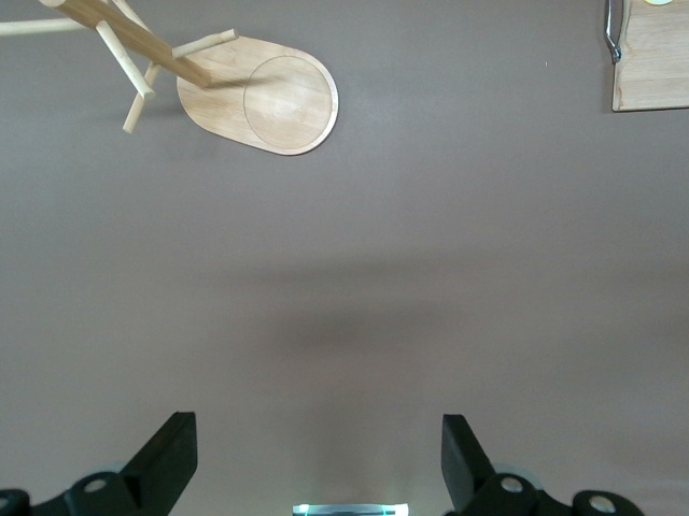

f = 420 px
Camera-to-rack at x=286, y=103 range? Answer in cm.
55.6
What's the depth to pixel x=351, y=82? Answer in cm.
55.4
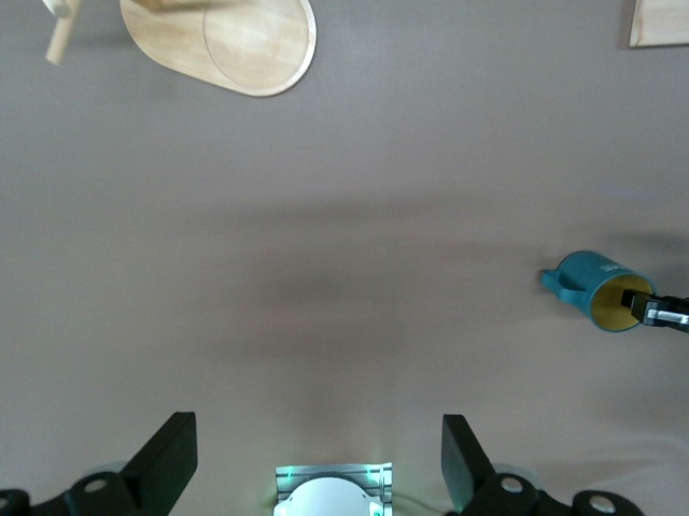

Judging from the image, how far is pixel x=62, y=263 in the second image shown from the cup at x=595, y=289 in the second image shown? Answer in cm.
68.9
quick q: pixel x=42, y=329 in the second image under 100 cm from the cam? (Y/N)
Y.
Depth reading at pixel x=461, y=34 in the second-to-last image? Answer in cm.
53.8
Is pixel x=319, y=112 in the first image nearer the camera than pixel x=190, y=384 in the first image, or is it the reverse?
pixel x=319, y=112 in the first image
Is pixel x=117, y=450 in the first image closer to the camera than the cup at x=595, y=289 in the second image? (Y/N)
N.
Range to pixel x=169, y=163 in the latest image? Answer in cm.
52.4
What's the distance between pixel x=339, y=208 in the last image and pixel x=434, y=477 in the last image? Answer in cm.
49.8
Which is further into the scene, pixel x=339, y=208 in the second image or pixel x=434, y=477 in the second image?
pixel x=434, y=477 in the second image
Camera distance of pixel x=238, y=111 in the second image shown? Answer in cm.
50.4
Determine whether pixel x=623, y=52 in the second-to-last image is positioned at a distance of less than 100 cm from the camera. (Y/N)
Y.
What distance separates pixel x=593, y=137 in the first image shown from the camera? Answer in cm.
56.2
